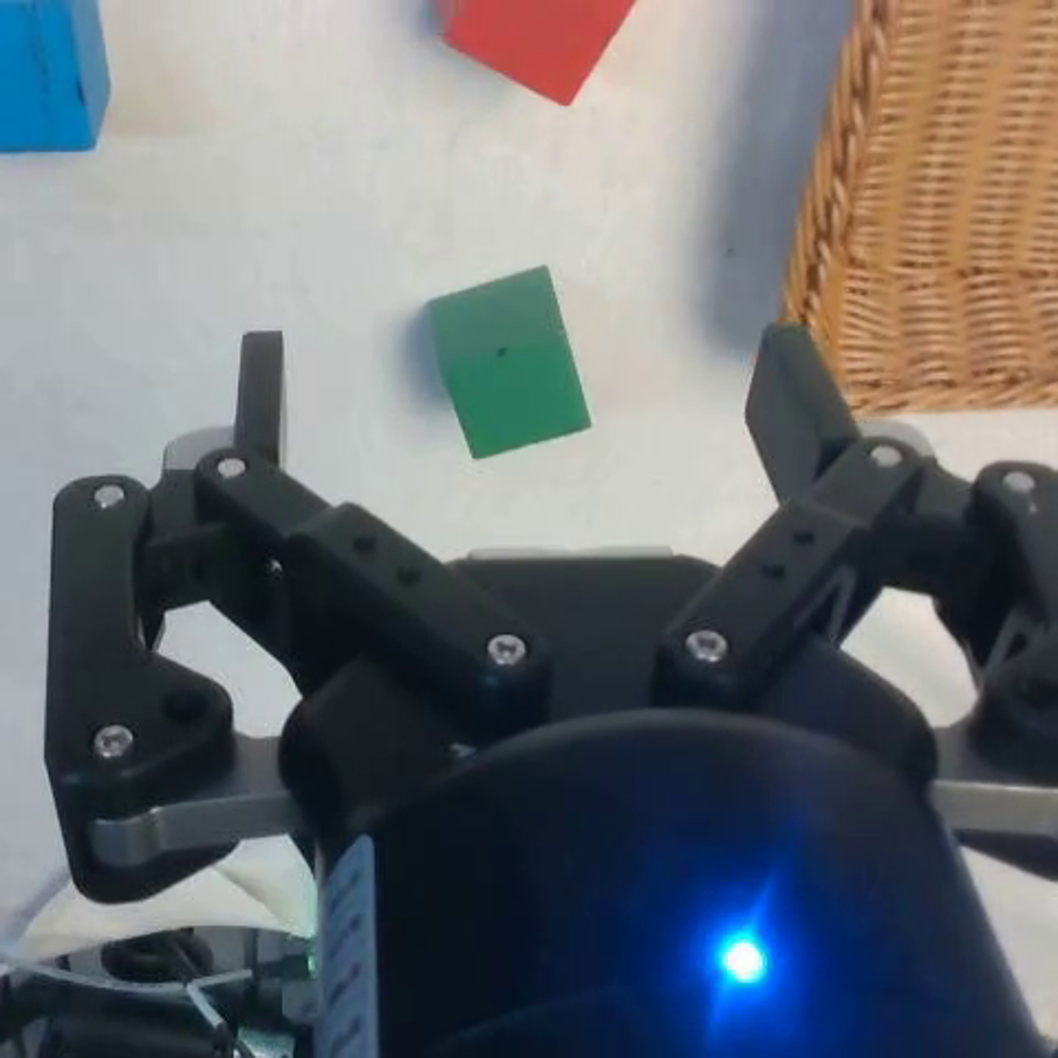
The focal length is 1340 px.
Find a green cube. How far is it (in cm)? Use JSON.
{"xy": [497, 331], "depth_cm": 51.9}
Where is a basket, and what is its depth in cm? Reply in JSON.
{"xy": [922, 263], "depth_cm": 52.8}
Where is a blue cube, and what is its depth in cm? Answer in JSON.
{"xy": [16, 65], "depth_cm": 43.5}
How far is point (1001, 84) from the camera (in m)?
0.482
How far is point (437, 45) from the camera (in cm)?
48.3
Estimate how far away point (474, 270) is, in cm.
54.2
